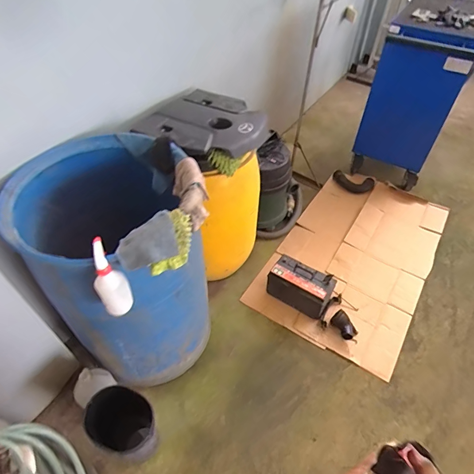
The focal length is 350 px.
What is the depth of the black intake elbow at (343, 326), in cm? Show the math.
Opposite edges: (334, 314), (355, 336)
Physical size ≈ 14.8 cm
Apparent size = √((355 - 334)² + (336 - 314)²) = 30 px
Distance from the camera = focal length · physical size / apparent size = 350 · 14.8 / 30 = 172.7 cm
